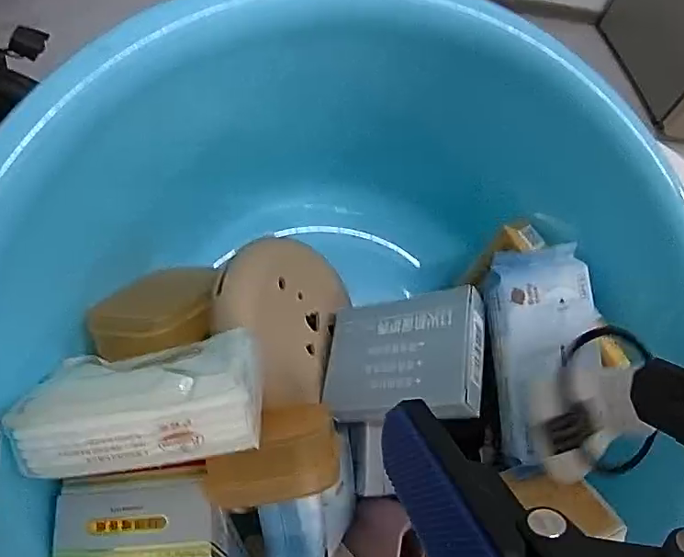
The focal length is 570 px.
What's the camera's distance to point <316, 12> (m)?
0.180 meters.
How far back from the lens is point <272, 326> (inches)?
8.7 inches.
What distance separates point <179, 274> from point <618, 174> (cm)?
19.2 centimeters.
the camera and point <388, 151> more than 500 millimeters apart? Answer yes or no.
No.
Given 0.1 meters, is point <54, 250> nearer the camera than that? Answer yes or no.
No.
